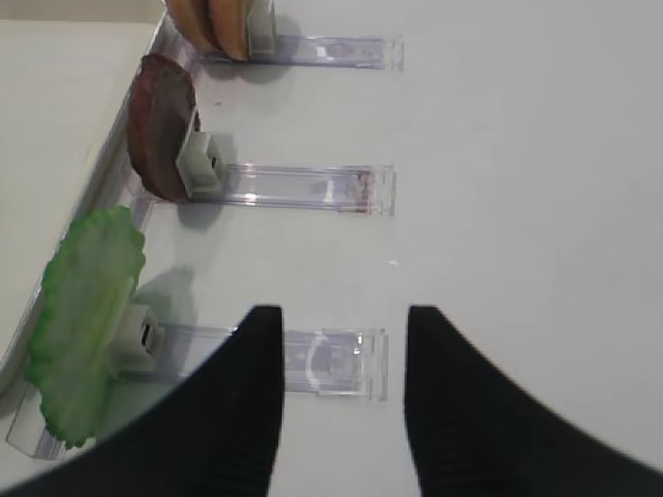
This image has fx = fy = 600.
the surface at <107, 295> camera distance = 10.7 in
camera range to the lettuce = 10.1 in
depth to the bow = Not found
